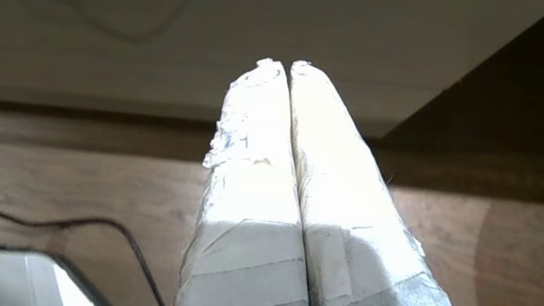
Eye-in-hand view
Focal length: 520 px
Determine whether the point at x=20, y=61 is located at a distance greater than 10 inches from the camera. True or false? true
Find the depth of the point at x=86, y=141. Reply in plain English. The camera is 35.3 inches from the point at x=86, y=141.
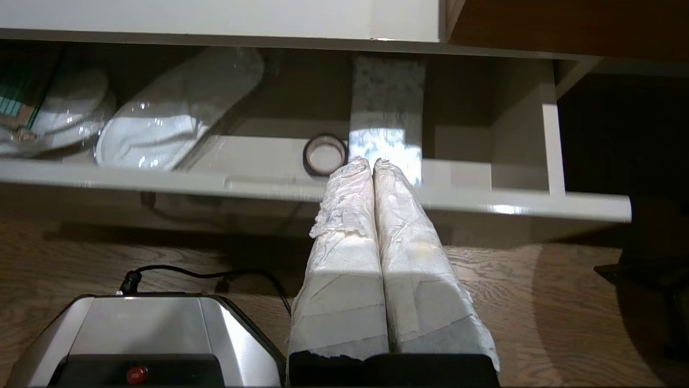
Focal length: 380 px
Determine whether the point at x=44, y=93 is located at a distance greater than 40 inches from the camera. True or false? false
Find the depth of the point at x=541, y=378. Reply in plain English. The camera is 33.3 inches from the point at x=541, y=378.
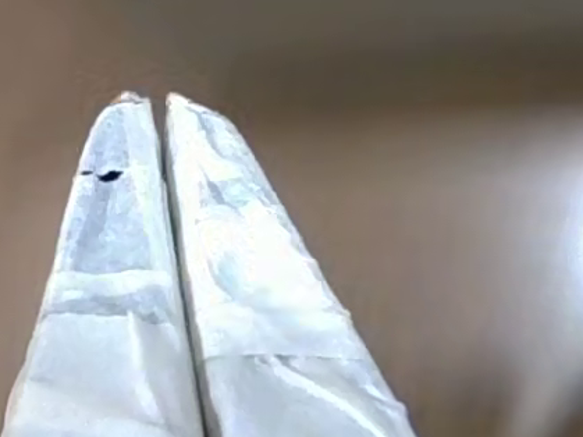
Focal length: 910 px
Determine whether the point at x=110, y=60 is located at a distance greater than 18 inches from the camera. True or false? true
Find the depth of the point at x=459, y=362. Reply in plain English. The camera is 35.6 inches from the point at x=459, y=362.
